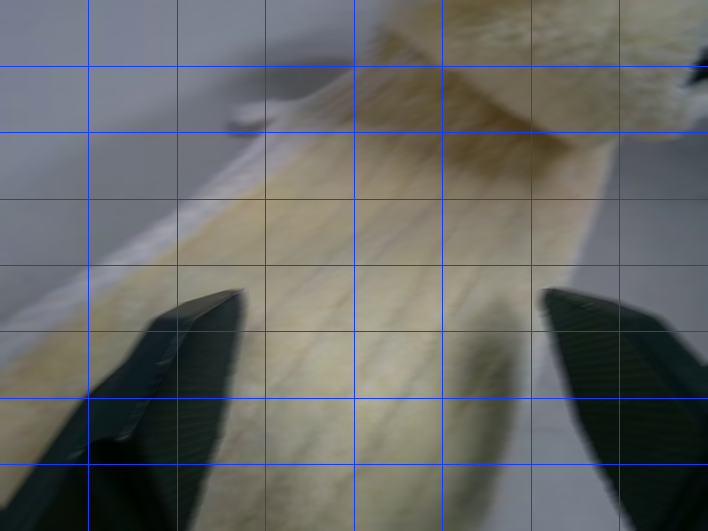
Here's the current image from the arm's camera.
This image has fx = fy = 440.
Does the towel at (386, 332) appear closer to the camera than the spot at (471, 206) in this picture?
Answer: yes
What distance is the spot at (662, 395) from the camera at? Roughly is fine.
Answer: 0.06 metres
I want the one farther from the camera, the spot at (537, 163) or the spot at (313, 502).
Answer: the spot at (537, 163)
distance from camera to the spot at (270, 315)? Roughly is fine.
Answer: 0.11 metres
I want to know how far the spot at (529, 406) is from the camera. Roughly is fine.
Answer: 0.11 metres
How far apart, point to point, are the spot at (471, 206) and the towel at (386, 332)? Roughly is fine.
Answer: 0.06 metres
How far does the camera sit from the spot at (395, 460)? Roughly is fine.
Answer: 0.09 metres
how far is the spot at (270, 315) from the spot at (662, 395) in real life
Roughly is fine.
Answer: 0.08 metres
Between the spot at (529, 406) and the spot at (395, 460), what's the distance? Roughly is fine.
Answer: 0.04 metres
